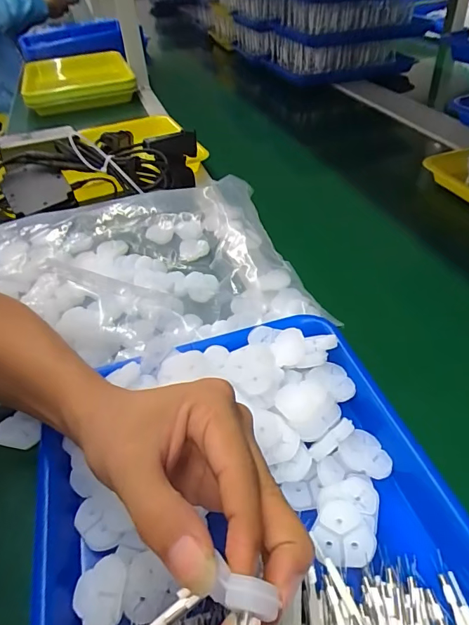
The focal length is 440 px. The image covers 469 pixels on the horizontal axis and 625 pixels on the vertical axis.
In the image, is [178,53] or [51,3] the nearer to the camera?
[51,3]

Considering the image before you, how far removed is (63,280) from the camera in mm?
478

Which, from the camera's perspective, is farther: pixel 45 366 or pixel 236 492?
pixel 45 366

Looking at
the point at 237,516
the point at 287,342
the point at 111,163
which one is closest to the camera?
the point at 237,516

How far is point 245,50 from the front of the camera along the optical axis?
133.9 centimetres

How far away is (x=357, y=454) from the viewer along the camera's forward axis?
299mm

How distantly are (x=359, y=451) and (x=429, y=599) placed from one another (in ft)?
0.291

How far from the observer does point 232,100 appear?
1.430 m

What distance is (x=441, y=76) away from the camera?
4.068 feet

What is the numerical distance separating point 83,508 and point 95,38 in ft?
4.624

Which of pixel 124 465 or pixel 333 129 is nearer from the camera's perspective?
pixel 124 465

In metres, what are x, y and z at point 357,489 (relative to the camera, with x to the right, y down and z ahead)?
(0.077, 0.111, 0.276)

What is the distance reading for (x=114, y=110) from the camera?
102.0cm

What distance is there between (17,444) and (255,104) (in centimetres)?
117.4

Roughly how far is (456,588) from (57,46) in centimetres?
153.0

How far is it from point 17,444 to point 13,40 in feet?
5.699

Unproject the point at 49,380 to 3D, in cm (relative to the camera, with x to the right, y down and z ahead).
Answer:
(-11.4, 4.2, 27.2)

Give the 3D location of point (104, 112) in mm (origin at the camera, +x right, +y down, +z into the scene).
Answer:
(-300, -465, 1020)

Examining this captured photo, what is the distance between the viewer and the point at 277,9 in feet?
3.726

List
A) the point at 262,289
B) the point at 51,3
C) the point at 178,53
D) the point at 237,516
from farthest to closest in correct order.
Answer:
the point at 178,53
the point at 51,3
the point at 262,289
the point at 237,516

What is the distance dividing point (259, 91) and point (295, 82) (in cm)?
17.5

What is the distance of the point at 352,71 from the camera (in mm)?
1060

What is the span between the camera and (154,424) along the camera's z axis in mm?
208
